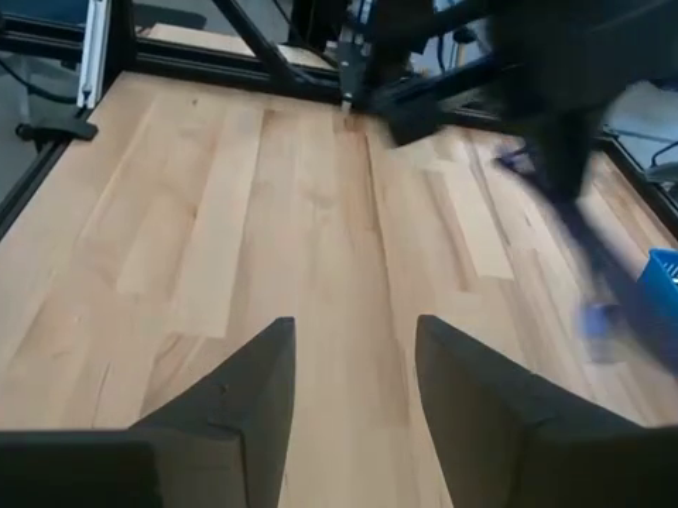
**Question:** How far does pixel (x=552, y=394) lie from the point of view of this shot? (in mm) Tell me briefly.
**Answer:** Around 70 millimetres.

**Question:** How far does pixel (x=10, y=37) lie from the point of view of this shot? (in mm) Tell me briefly.
**Answer:** Around 575 millimetres.

**Question:** How far does pixel (x=418, y=400) lie from the point of view of this shot? (in mm) Tell me briefly.
**Answer:** Around 343 millimetres.

**Question:** How far does pixel (x=530, y=335) lie from the point of view of this shot? (in mm) Tell me briefly.
**Answer:** Around 415 millimetres.

**Question:** How far does pixel (x=375, y=171) lie from the point of view of this shot? (in mm) Tell me briefly.
**Answer:** Around 552 millimetres.

**Question:** How far does pixel (x=674, y=398) lie from the point of view of this shot? (in mm) Tell me briefly.
**Answer:** Around 399 millimetres.

**Question:** In this photo, does pixel (x=30, y=191) lie less than 200 millimetres from the point the shot was taken from?
**Answer:** No.

